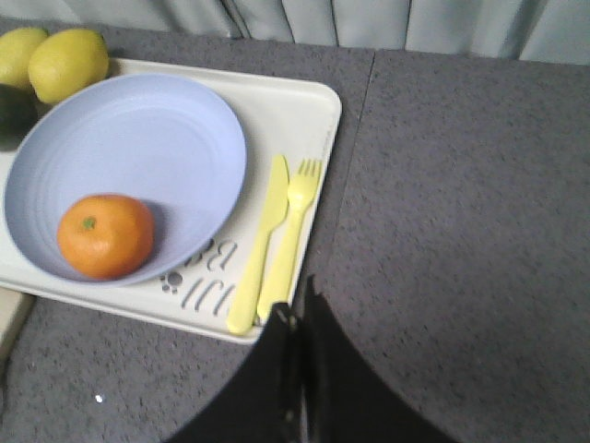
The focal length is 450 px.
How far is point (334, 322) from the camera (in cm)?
9.9
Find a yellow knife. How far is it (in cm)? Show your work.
Pixel: (260, 245)
Opposite edges: (237, 334), (287, 162)
Apparent size = √((287 - 237)² + (334 - 162)²) = 179 px
True size ≈ 16.2 cm
Distance from the camera = focal length × true size / apparent size = 450 × 16.2 / 179 = 40.7 cm
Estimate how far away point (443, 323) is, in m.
0.358
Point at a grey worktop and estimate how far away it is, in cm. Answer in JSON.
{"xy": [461, 202], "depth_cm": 39.9}
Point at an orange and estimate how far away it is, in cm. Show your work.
Pixel: (106, 236)
Opposite edges: (106, 195), (106, 280)
Apparent size = 280 - 195 = 85 px
True size ≈ 6.7 cm
Distance from the camera = focal length × true size / apparent size = 450 × 6.7 / 85 = 35.5 cm
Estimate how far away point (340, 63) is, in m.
0.478
